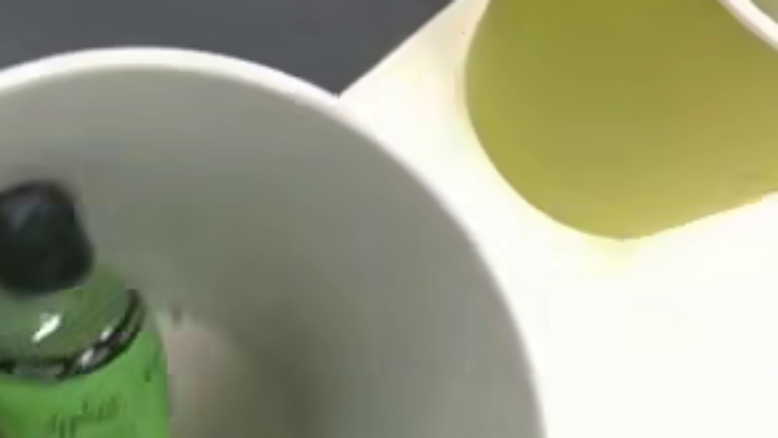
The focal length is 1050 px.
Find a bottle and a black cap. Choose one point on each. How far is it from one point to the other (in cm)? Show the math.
Bottle: at (73, 383), depth ~ 31.9 cm
Black cap: at (33, 237), depth ~ 31.9 cm
Difference across the image ~ 4.6 cm
Depth difference = 31.9 - 31.9 = 0.0 cm
Total distance = sqrt(difference across the image**2 + depth difference**2) = sqrt(4.6**2 + 0.0**2) = 4.6 cm
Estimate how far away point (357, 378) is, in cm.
39.3
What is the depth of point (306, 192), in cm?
33.0
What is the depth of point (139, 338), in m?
0.33
